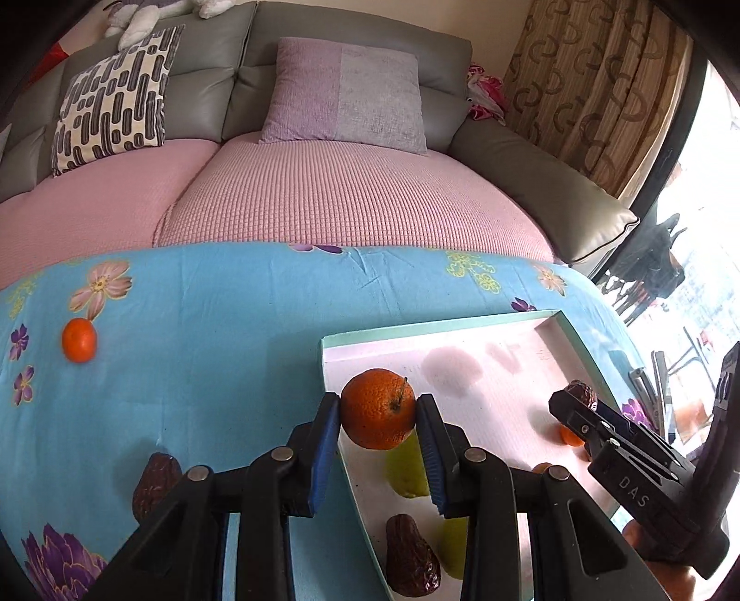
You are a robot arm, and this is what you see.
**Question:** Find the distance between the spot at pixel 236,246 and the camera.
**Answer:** The spot at pixel 236,246 lies at roughly 0.256 m from the camera.

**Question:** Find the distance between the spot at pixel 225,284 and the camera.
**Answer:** The spot at pixel 225,284 lies at roughly 0.225 m from the camera.

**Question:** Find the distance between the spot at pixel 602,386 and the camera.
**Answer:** The spot at pixel 602,386 lies at roughly 0.236 m from the camera.

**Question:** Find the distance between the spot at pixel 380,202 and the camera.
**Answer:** The spot at pixel 380,202 lies at roughly 0.382 m from the camera.

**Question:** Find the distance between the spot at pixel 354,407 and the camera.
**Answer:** The spot at pixel 354,407 lies at roughly 0.109 m from the camera.

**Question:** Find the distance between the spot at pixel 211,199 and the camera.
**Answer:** The spot at pixel 211,199 lies at roughly 0.316 m from the camera.

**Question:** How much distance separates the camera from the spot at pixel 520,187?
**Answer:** Measured from the camera, the spot at pixel 520,187 is 0.576 m away.

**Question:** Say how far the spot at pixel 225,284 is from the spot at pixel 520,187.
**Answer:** As the crow flies, the spot at pixel 225,284 to the spot at pixel 520,187 is 0.677 m.

